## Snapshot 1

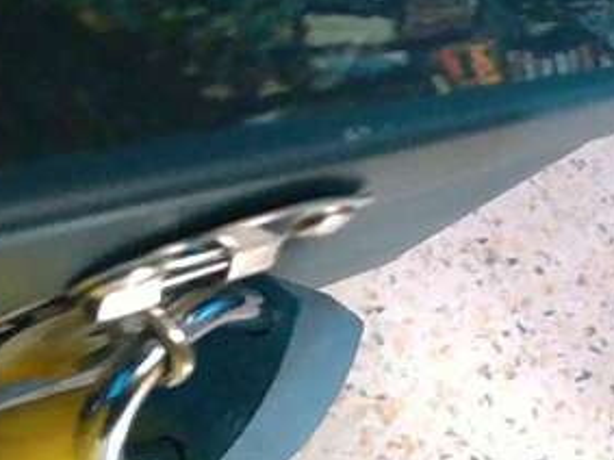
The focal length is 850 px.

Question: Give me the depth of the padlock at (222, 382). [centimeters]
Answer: about 8.5 centimetres

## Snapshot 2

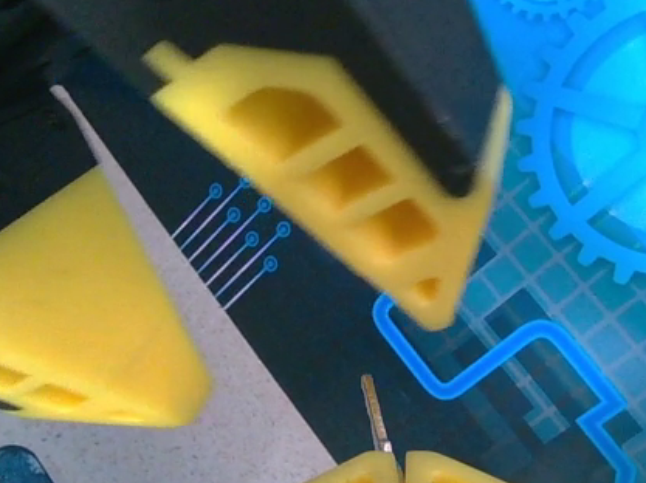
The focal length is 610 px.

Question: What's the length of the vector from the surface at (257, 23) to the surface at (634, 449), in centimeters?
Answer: about 61.3 centimetres

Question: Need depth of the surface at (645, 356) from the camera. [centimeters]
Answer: about 53.7 centimetres

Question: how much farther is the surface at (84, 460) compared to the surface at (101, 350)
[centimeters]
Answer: about 34.7 centimetres

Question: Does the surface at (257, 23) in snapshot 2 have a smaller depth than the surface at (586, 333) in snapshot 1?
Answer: yes

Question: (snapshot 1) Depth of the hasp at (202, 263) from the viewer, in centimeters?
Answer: about 6.1 centimetres

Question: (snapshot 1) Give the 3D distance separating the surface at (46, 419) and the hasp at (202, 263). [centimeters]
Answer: about 3.3 centimetres

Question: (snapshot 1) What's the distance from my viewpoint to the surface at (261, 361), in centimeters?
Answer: about 8.4 centimetres

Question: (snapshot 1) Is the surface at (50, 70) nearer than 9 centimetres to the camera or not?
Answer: yes

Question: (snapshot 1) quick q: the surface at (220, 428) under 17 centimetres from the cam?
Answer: yes

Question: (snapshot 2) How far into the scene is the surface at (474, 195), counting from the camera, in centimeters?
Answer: about 7.4 centimetres

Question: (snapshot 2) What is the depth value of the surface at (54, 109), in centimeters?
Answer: about 15.0 centimetres

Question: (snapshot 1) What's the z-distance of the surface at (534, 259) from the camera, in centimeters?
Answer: about 17.6 centimetres

